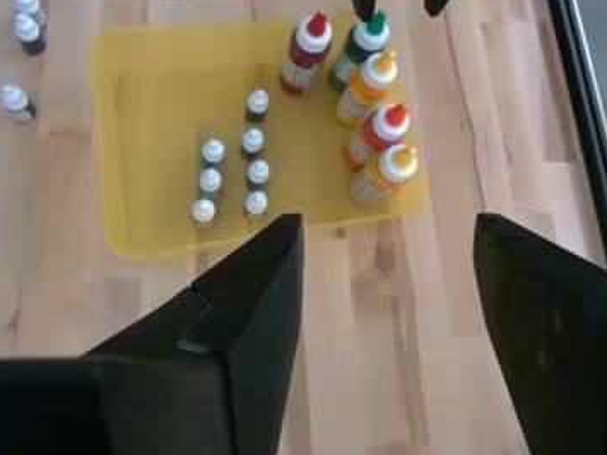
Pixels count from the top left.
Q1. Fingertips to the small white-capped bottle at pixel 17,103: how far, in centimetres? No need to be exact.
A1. 43

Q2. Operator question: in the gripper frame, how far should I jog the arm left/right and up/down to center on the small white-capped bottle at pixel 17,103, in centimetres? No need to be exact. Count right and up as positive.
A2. -27, -7

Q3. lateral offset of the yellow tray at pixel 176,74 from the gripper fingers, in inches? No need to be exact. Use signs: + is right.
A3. -7

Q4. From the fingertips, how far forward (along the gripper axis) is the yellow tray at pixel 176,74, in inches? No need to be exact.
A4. 16

